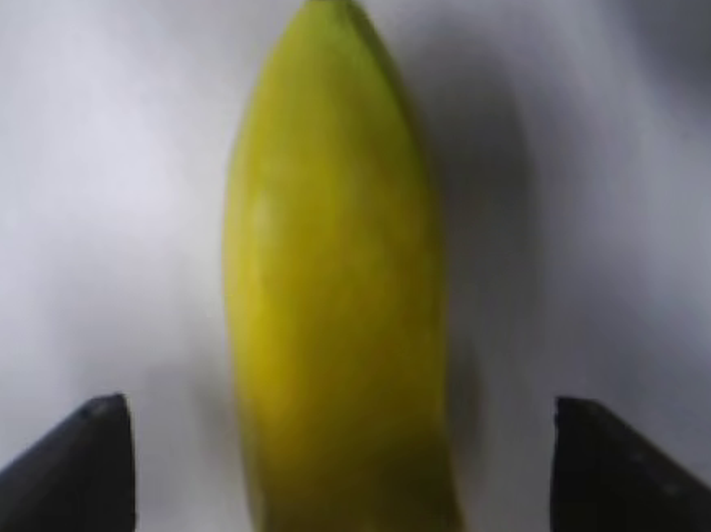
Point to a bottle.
not in this picture
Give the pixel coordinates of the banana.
334,301
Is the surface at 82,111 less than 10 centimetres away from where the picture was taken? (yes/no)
no
